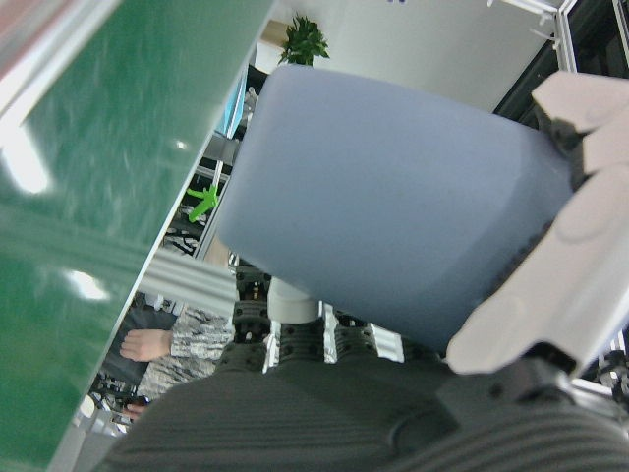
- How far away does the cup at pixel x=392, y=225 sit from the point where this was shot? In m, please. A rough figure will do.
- Depth: 0.10m.
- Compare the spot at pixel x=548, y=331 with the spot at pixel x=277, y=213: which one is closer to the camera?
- Closer: the spot at pixel x=548, y=331
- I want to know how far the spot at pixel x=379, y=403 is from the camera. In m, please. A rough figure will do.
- Around 0.08m.
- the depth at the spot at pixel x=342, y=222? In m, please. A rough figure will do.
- Estimated at 0.10m.
